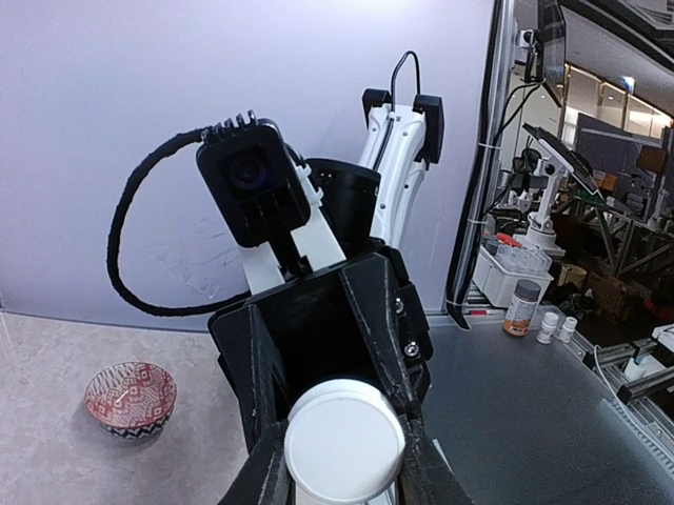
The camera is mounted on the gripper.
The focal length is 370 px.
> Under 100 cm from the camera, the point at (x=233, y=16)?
Yes
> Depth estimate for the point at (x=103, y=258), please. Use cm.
61.0 cm
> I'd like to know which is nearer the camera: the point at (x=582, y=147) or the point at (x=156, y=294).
The point at (x=156, y=294)
